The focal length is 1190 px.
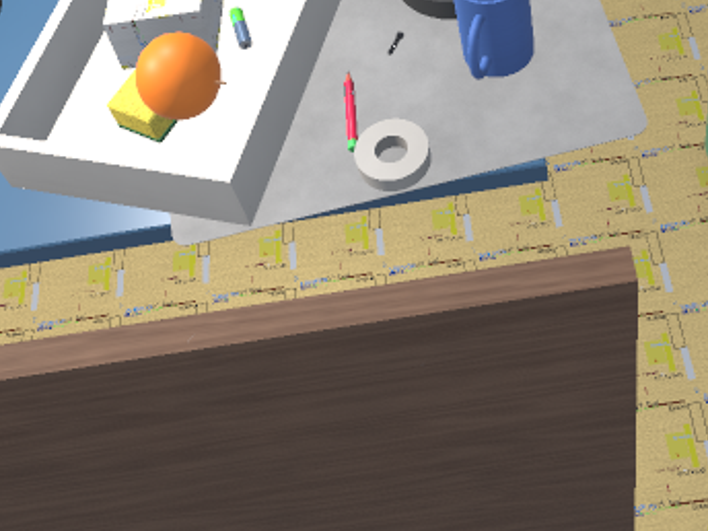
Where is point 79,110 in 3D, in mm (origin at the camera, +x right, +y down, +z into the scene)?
(-283, -161, 1242)

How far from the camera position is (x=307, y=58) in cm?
119.5

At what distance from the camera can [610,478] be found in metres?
0.805

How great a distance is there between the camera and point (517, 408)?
0.696 metres

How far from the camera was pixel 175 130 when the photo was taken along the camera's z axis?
1204 millimetres

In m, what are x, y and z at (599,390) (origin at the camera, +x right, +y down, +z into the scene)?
(0.140, 0.070, 0.682)

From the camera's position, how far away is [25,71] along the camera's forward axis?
3.884ft

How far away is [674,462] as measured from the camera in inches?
72.40

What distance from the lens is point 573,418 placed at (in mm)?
715

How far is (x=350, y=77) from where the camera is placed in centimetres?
119.3

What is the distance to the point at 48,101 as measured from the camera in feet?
3.999
